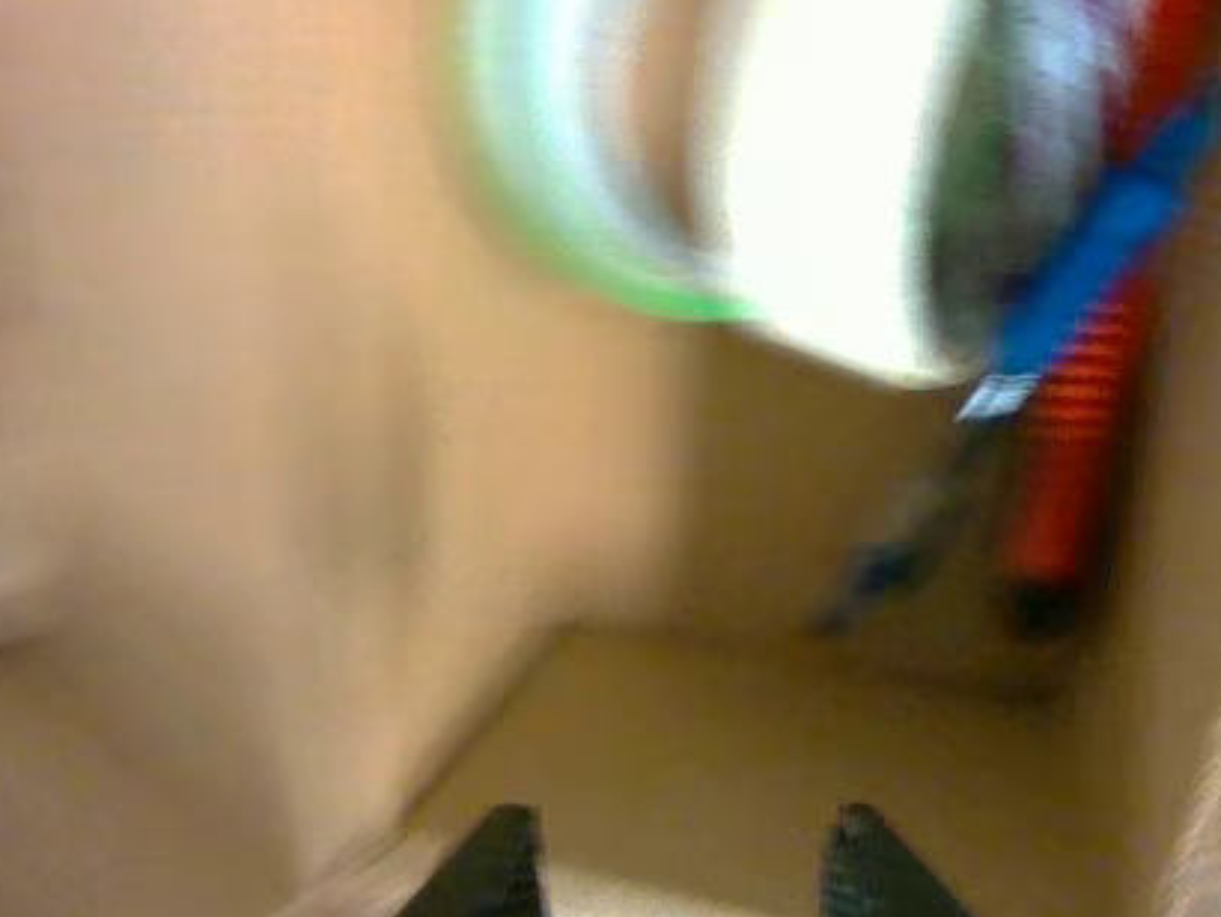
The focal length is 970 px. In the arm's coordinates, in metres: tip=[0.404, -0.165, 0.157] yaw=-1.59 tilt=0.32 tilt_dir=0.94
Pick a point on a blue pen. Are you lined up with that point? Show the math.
Blue pen: pixel (1142, 197)
Going straight down, the gripper lands at: (858, 486)
Gap right in the image ≈ 0.053 m
Gap up in the image ≈ 0.067 m
Image right, in the arm's axes = (cos(yaw), sin(yaw)) = (cos(-1.59), sin(-1.59)) = (-0.019, -1.000)
Image up, in the arm's axes = (-sin(yaw), cos(yaw)) = (1.000, -0.019)
Move = gap right · image right + gap up · image up = 0.053 · (-0.019, -1.000) + 0.067 · (1.000, -0.019) = (0.066, -0.054) m
New position = tip + move = (0.404, -0.165) + (0.066, -0.054) = (0.470, -0.219) m
Distance to move = √(0.066² + (-0.054)²) = 0.085 m
Lined up (within 0.02 m)? 0.085 ≥ 0.02, so no
